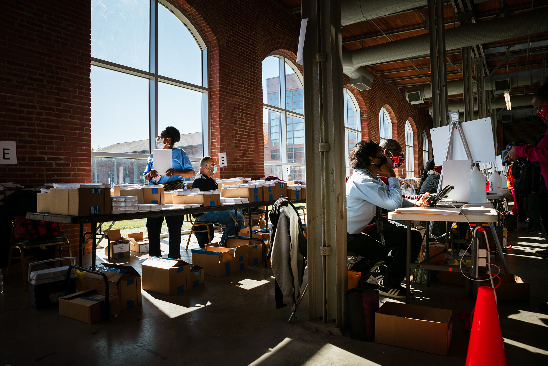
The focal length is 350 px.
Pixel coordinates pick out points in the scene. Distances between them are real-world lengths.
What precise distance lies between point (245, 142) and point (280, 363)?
5.39 metres

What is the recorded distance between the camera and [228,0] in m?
6.31

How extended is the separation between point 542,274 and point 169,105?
546cm

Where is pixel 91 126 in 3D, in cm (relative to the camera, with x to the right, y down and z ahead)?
(-243, -75, 458)

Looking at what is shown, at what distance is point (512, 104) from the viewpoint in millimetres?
14195

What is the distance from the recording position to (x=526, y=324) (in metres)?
2.17

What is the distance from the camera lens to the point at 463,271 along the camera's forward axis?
3.02m

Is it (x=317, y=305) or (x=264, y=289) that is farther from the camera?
(x=264, y=289)

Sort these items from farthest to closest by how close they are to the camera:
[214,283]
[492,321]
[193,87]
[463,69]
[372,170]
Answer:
[463,69] → [193,87] → [214,283] → [372,170] → [492,321]

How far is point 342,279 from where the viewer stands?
209 cm

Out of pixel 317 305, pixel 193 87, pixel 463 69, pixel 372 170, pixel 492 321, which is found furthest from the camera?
pixel 463 69

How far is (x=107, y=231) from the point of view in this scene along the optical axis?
12.2ft

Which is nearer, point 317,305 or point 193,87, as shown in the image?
point 317,305

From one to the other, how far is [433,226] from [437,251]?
0.83 meters

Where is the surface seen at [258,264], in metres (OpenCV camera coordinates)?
(-0.17, 0.93, 3.95)

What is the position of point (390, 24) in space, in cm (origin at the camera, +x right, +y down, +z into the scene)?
(280, -382, 833)

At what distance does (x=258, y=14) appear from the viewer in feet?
22.9

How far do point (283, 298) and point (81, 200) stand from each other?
1579 millimetres

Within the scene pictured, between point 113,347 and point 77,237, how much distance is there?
9.28 ft

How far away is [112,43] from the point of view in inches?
195

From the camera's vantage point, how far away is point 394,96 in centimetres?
1384

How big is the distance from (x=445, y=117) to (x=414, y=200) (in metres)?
2.89

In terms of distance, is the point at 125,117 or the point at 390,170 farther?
the point at 125,117
